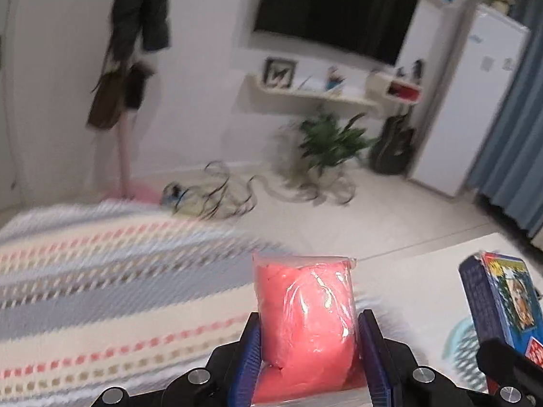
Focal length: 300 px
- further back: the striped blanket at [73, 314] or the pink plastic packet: The striped blanket
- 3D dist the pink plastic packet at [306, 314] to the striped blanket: 8 inches
